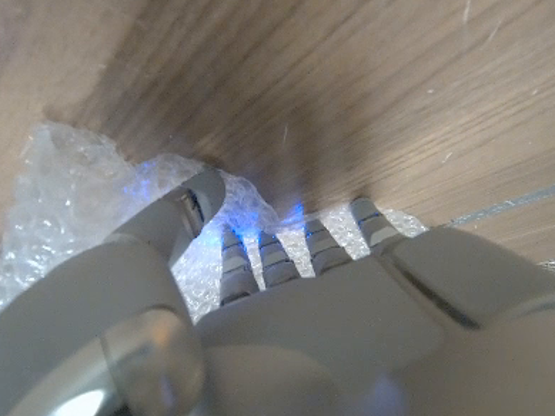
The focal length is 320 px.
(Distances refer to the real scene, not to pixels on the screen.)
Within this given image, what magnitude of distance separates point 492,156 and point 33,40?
15.7cm

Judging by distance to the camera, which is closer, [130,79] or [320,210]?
[130,79]

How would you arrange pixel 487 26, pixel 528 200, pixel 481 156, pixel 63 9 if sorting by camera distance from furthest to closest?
1. pixel 528 200
2. pixel 481 156
3. pixel 487 26
4. pixel 63 9

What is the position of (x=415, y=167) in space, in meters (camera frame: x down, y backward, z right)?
(-0.015, -0.134, 0.056)

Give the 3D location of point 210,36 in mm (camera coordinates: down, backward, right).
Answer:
(-37, -73, -16)

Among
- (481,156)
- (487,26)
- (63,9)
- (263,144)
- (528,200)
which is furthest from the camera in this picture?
(528,200)

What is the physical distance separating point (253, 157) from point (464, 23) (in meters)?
0.068

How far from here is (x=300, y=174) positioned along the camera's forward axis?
126mm

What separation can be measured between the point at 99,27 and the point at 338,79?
2.40 inches

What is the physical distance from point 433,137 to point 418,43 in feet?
0.141

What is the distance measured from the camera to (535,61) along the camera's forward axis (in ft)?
0.316

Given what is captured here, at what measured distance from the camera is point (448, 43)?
3.38 inches

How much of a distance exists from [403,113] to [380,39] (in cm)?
3.0

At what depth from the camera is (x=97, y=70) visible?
75mm

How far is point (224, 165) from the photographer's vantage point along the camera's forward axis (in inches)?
4.49

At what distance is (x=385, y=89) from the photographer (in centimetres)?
9.6

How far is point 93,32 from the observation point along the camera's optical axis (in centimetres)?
6.7

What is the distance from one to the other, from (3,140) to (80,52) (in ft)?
0.139

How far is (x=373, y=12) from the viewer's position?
7.5 cm

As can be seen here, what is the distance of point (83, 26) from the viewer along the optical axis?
6.6 cm

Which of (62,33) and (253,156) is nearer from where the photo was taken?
(62,33)

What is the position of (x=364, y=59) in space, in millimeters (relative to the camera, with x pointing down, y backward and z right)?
(-36, -86, 23)
